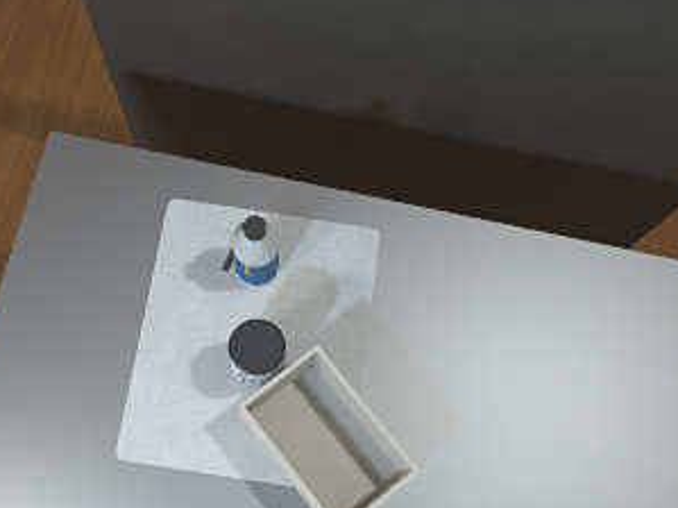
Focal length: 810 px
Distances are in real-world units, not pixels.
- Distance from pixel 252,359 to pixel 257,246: 14.5 centimetres
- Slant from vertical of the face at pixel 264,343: 90°
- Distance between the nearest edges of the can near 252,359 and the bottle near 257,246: 7.3 centimetres
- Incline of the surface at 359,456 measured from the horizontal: 0°
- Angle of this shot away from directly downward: 20°
